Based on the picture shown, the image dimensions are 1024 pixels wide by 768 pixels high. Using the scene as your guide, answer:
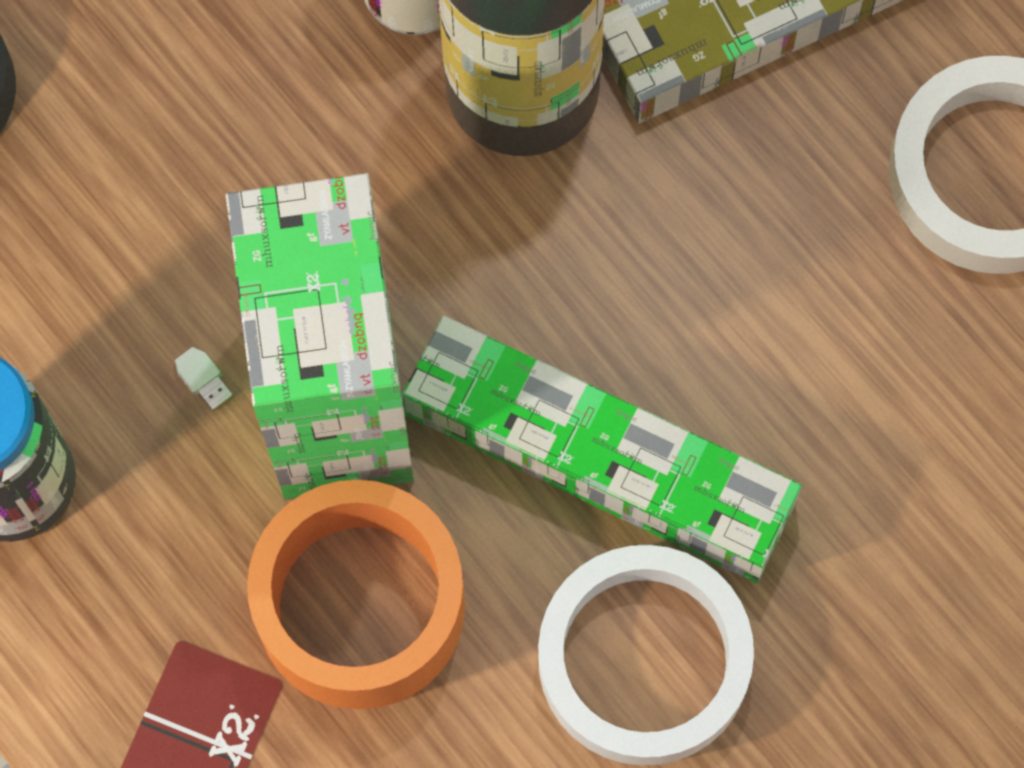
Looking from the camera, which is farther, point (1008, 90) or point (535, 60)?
point (1008, 90)

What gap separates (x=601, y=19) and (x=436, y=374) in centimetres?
18.0

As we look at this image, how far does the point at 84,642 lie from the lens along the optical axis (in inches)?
54.82

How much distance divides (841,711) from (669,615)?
3.58 inches

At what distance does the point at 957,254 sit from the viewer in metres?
1.43

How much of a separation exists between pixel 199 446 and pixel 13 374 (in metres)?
0.14

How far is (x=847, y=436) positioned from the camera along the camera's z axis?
4.650 ft

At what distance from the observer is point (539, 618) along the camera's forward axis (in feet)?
4.57

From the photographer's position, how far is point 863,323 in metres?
1.43

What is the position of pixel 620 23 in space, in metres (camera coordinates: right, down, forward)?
(0.053, -0.175, 1.446)

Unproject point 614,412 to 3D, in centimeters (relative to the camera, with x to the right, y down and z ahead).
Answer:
(4.7, 1.3, 138.1)

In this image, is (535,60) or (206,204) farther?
(206,204)

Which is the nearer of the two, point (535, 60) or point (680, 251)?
point (535, 60)

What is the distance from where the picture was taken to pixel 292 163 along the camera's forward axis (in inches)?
57.41

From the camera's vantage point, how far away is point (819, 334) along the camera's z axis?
56.36 inches

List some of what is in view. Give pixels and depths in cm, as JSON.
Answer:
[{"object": "plug", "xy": [203, 378], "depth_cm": 142.0}, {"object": "box", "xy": [600, 449], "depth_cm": 137.6}]

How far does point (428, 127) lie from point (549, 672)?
0.28 m

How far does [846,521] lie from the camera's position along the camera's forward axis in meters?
1.41
